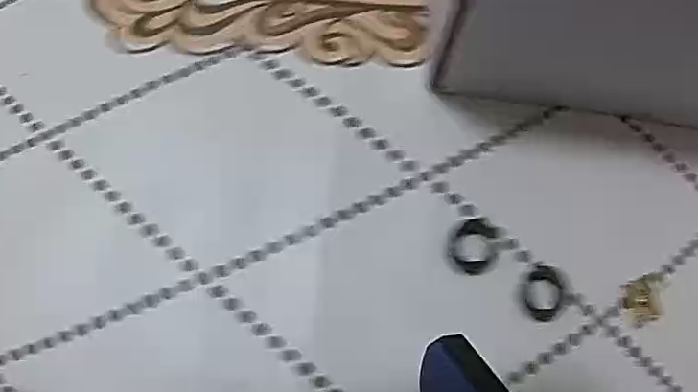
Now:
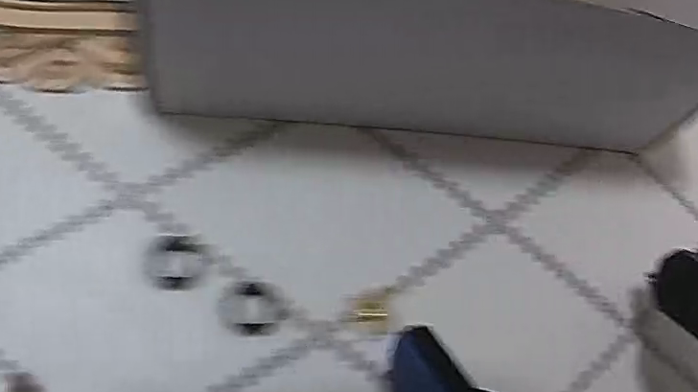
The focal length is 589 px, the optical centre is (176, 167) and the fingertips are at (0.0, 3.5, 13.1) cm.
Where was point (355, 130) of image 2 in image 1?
[617, 119]
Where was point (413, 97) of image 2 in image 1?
[677, 89]
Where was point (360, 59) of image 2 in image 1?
[651, 48]
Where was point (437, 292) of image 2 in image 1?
[688, 282]
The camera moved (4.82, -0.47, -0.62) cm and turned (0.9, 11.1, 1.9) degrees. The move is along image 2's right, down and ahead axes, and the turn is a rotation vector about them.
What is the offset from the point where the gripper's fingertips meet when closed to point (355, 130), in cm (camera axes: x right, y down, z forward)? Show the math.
Match in image 1: (617, 119)
Lens distortion: too large to triangulate
Depth by eye: about 16.6 cm
Right of the camera: about 5.2 cm
Down from the camera: about -1.1 cm
From the fingertips = (right, down, depth) - fingertips = (5.2, -1.1, 16.6) - (0.0, 3.5, 13.1) = (5.2, -4.6, 3.5) cm
Between the fingers? no
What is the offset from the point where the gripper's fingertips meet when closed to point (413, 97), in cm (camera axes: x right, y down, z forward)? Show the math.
Match in image 1: (677, 89)
Lens distortion: too large to triangulate
Depth by eye: about 14.8 cm
Right of the camera: about 6.3 cm
Down from the camera: about -1.9 cm
From the fingertips = (right, down, depth) - fingertips = (6.3, -1.9, 14.8) - (0.0, 3.5, 13.1) = (6.3, -5.4, 1.7) cm
Between the fingers? no
